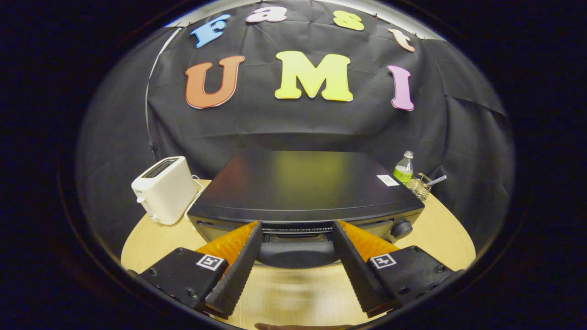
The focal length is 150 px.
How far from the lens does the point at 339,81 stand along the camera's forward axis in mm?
503

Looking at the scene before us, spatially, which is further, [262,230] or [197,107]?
[197,107]

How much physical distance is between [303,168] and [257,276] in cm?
26.0

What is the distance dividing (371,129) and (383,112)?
0.380 feet

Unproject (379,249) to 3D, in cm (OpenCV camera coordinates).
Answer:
(5.9, 6.5, 8.2)

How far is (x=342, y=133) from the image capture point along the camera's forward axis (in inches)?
23.04

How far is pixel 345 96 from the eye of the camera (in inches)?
20.69

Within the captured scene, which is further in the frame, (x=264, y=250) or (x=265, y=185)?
(x=265, y=185)

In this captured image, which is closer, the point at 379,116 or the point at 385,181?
the point at 385,181

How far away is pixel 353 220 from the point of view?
0.143 m

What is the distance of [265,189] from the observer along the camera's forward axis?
7.55 inches

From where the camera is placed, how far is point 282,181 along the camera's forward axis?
211 mm

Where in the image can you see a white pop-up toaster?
(165, 190)

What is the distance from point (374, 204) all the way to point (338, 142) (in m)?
0.479

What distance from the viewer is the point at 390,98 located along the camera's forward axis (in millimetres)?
513

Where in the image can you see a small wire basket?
(419,187)

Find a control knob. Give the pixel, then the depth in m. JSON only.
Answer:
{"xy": [401, 228], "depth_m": 0.154}

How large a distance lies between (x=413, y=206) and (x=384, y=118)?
0.565 metres

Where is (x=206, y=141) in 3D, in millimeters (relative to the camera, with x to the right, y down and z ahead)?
(-404, -151, 566)

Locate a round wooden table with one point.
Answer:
(449, 238)

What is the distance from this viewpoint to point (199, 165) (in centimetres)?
60.8

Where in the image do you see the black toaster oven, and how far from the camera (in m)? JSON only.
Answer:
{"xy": [302, 183], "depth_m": 0.208}

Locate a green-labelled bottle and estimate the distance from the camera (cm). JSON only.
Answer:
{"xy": [403, 168], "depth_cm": 33.2}
